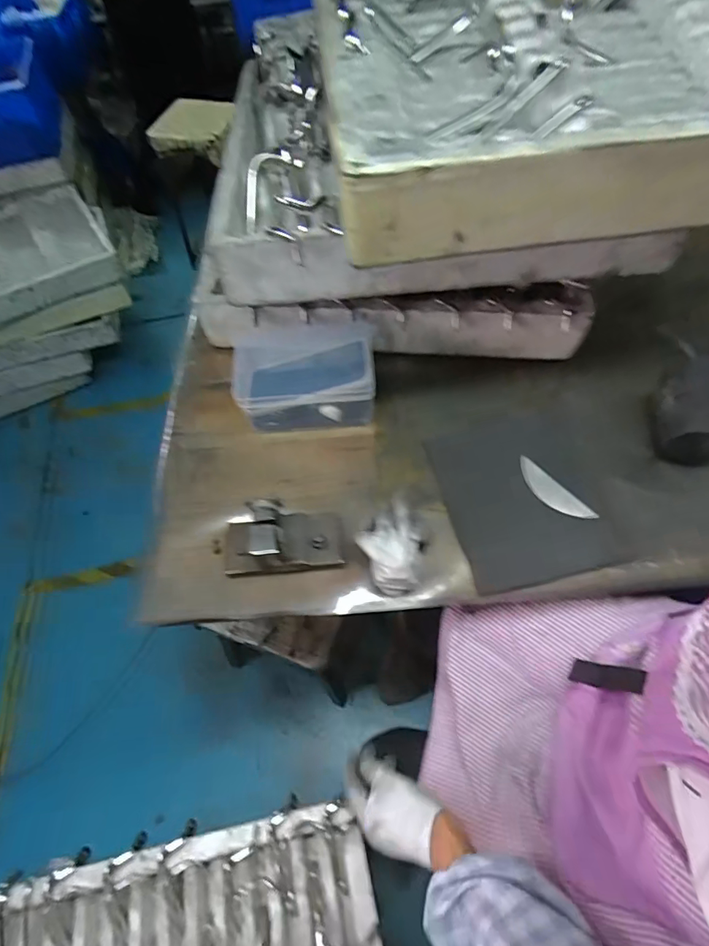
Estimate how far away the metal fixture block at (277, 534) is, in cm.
50.7
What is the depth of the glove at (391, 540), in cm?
50.0
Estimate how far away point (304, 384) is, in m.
0.592
